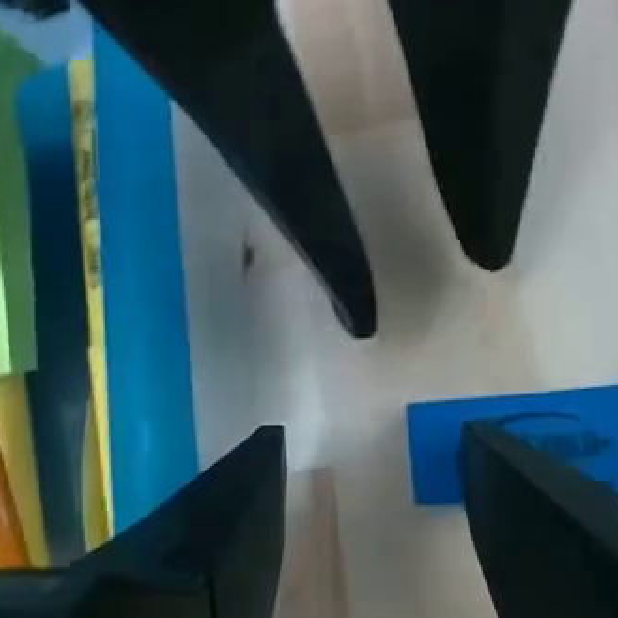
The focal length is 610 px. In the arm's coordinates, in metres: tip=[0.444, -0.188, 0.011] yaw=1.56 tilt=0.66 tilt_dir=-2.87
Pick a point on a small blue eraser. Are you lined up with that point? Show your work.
Small blue eraser: at (607, 429)
Spot straight below the gripper: (380, 457)
Error right in the picture ~ 0.042 m
Error up in the picture ~ 0.003 m
Picture right, in the arm's axes = (cos(yaw), sin(yaw)) = (cos(1.56), sin(1.56)) = (0.011, 1.000)
Picture up, in the arm's axes = (-sin(yaw), cos(yaw)) = (-1.000, 0.011)
Move = error right * picture right + error up * picture up = 0.042 * (0.011, 1.000) + 0.003 * (-1.000, 0.011) = (-0.003, 0.042) m
New position = tip + move = (0.444, -0.188) + (-0.003, 0.042) = (0.441, -0.146) m
Length of the move = sqrt((-0.003)**2 + 0.042**2) = 0.042 m
Lined up (within 0.02 m)? 0.042 >= 0.02, so no
